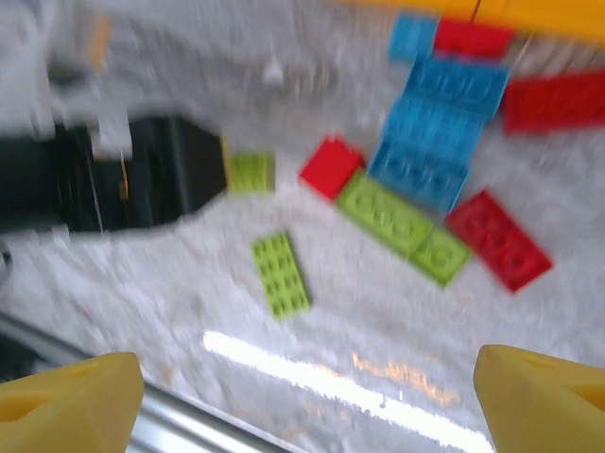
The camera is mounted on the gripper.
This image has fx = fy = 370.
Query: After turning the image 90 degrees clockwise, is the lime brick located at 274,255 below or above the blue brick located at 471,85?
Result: above
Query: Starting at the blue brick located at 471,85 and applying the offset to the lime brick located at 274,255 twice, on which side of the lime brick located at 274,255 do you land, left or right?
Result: left
